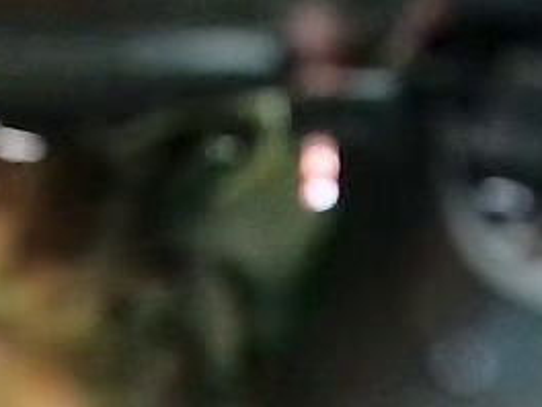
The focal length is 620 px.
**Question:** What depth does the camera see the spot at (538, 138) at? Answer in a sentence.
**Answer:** In this image, the depth of the spot at (538, 138) is roughly 6 cm.

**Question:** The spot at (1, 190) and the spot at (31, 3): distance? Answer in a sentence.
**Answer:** The spot at (1, 190) and the spot at (31, 3) are 3 cm apart.

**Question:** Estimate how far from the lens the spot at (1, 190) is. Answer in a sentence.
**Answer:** The spot at (1, 190) is at a depth of 8 cm.

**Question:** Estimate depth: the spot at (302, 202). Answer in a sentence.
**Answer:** The distance between the camera and the spot at (302, 202) comes out to 9 cm.

